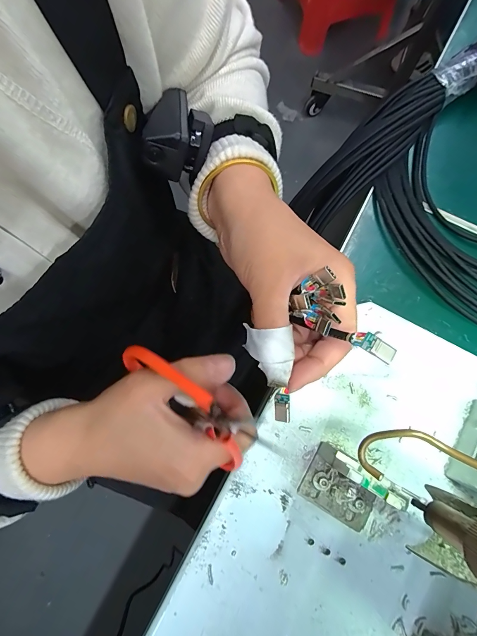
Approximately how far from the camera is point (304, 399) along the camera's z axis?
234 mm

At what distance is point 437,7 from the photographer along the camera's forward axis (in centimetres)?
102.3

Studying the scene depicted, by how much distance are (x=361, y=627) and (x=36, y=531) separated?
3.532ft

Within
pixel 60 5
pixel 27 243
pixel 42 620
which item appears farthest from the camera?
pixel 42 620

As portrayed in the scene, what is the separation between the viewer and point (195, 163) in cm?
22.0

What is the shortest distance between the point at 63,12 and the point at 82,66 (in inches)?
0.81

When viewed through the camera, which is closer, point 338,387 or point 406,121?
point 338,387

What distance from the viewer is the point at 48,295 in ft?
0.558

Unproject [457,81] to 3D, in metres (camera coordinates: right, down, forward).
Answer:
(0.199, -0.215, 0.285)

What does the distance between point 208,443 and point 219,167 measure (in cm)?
16.5

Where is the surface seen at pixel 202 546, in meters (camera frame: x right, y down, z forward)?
(-0.024, 0.155, 0.214)

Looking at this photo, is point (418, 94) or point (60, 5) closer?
point (60, 5)

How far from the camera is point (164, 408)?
170 mm

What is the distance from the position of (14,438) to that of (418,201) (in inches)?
14.13

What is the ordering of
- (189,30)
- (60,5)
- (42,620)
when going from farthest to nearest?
(42,620) > (189,30) > (60,5)

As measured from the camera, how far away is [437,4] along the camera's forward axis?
1.018 meters

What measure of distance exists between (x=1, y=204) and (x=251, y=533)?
0.813 ft

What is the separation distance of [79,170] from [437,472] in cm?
30.0

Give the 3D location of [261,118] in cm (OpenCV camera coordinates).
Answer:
(1.6, -14.3, 22.5)

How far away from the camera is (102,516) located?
0.995 m

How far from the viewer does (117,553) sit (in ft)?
3.156

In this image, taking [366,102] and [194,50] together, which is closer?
[194,50]

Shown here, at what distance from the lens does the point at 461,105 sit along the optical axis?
0.324 meters
